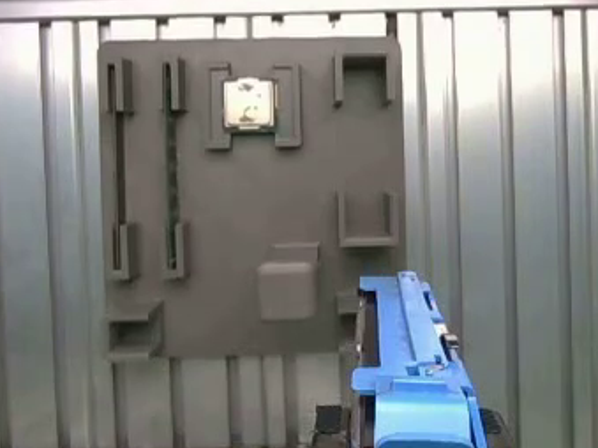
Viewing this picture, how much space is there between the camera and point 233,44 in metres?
0.47

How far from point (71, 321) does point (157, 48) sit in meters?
0.20

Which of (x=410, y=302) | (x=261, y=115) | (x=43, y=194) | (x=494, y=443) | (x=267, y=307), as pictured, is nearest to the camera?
(x=494, y=443)

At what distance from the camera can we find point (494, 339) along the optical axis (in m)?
0.50

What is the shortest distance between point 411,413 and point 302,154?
36.0 cm

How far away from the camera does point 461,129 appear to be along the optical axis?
0.48 m

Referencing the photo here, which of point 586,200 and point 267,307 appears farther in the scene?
point 586,200

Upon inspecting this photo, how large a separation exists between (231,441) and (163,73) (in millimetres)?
260

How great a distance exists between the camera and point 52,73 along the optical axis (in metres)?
0.49

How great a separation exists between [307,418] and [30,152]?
10.55 inches

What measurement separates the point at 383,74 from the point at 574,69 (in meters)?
0.14

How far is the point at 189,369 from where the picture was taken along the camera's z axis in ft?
1.67

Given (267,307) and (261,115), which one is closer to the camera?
(267,307)

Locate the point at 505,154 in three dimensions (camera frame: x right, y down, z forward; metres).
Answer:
(0.147, -0.050, 0.484)

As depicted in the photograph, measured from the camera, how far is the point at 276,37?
475 mm

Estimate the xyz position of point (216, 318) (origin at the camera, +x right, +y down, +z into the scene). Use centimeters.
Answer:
(-5.6, 6.4, 49.7)

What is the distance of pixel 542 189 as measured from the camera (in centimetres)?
48.5

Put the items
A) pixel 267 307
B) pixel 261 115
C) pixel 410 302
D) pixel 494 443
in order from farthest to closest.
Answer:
pixel 261 115 → pixel 267 307 → pixel 410 302 → pixel 494 443

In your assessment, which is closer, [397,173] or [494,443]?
[494,443]

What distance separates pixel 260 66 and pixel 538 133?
0.662 feet

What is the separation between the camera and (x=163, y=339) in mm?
500

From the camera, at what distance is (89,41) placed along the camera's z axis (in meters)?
0.49

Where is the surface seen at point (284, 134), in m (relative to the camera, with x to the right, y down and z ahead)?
(-0.009, -0.060, 0.471)
